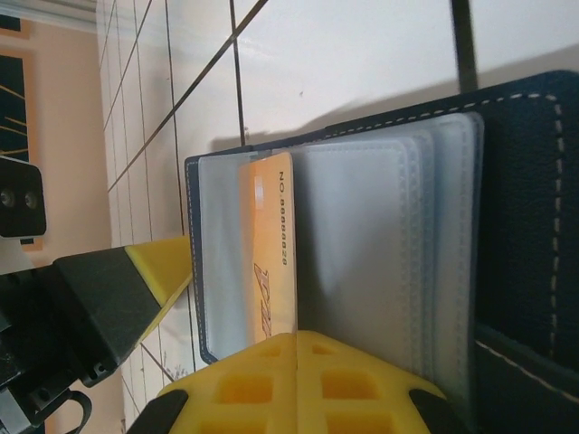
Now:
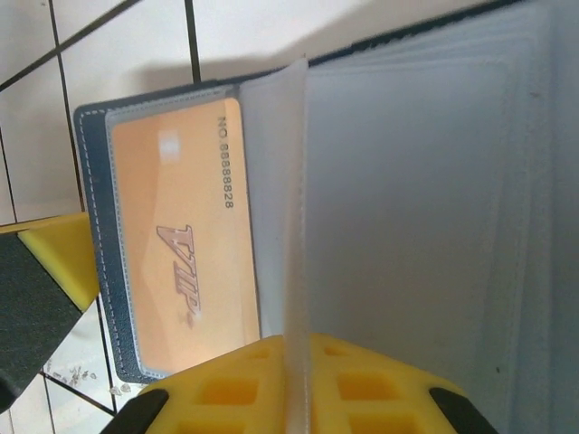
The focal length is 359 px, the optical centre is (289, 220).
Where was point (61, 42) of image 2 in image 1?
[175, 104]
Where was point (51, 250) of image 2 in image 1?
[136, 260]
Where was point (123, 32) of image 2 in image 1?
[203, 93]
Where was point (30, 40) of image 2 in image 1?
[162, 105]
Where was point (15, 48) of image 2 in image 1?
[156, 111]
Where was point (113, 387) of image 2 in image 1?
hidden
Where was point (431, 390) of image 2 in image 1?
on the gripper
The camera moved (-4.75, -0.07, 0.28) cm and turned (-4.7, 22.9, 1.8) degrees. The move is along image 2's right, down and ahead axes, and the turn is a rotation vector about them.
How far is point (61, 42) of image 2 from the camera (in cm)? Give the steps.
Same point in image 1: (175, 104)
Lens distortion: small
With the camera's turn undone = (175, 104) rotated by (4.7, -22.9, -1.8) degrees = (-32, 42)
Shift in x = -32 - 61 = -93 px
Pixels from centre = -32 - 289 = -321 px
Depth = (focal length * move right - pixels from centre * move ahead) / shift = (359 * (-4.75) - (-321) * 0.28) / (-93) = (-1705.25 - (-89.88)) / (-93) = -1615.37 / (-93) = 17.4 cm
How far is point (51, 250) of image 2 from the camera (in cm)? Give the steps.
Same point in image 1: (136, 260)
Lens distortion: small
With the camera's turn undone = (136, 260) rotated by (4.7, -22.9, -1.8) degrees = (-79, 247)
Shift in x = -79 - 51 = -130 px
Pixels from centre = -79 - 289 = -368 px
Depth = (focal length * move right - pixels from centre * move ahead) / shift = (359 * (-4.75) - (-368) * 0.28) / (-130) = (-1705.25 - (-103.04)) / (-130) = -1602.21 / (-130) = 12.3 cm
